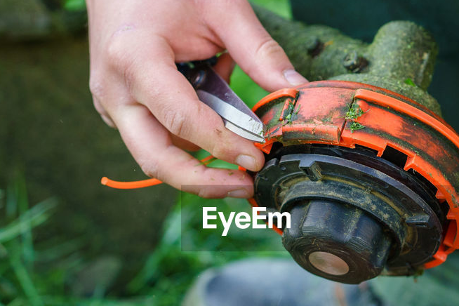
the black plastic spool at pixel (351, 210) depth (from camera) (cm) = 40.9
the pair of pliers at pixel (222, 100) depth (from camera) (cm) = 44.8
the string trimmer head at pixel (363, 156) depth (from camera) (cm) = 40.3
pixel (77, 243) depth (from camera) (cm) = 76.8
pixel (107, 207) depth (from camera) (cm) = 77.1
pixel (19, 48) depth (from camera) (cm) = 72.1
